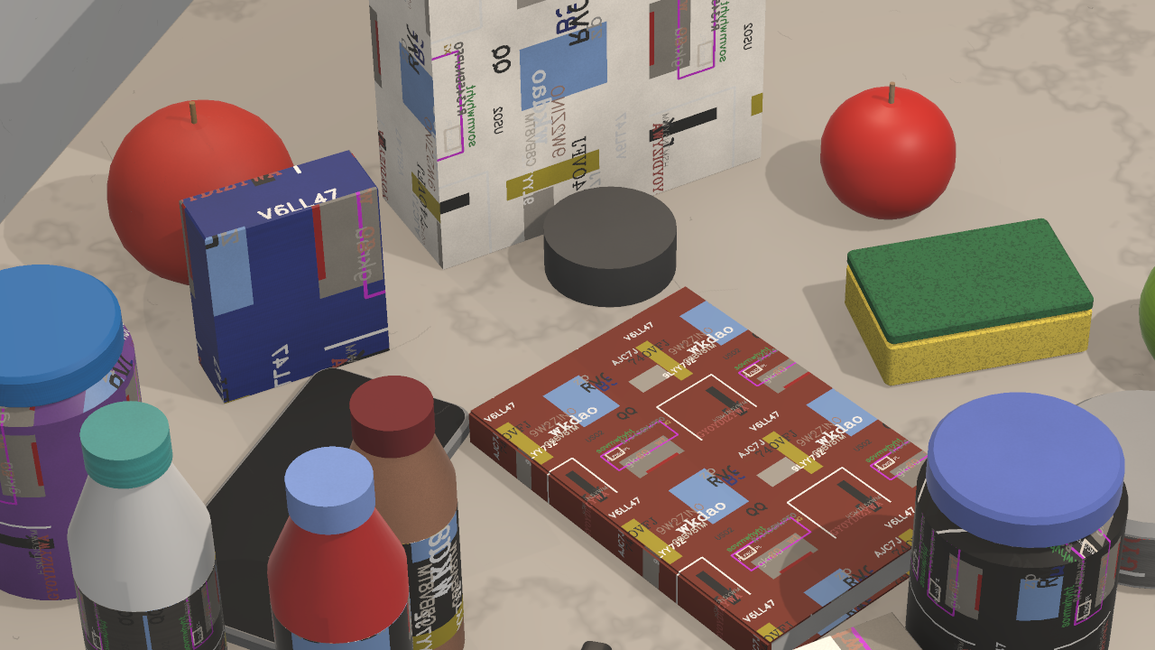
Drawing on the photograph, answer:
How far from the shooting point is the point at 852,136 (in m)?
1.32

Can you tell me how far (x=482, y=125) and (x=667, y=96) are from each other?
9.3 centimetres

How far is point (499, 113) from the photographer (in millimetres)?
1289

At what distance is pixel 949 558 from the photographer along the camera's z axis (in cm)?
108.5

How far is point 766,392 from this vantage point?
48.66 inches

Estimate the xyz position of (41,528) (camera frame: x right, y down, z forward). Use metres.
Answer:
(-0.202, 0.077, 1.140)

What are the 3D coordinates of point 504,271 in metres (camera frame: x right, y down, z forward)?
(-0.032, -0.024, 1.325)

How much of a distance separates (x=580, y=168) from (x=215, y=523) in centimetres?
24.9

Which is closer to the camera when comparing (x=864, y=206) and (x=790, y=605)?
(x=790, y=605)

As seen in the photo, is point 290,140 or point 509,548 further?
point 290,140

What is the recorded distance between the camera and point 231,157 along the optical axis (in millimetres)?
1275

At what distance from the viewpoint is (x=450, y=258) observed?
4.344 ft

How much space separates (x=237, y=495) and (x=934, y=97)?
41.1cm

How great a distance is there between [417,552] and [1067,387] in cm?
31.6

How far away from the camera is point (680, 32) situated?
1.31 metres

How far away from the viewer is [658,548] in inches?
45.94

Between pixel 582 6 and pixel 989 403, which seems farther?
pixel 582 6
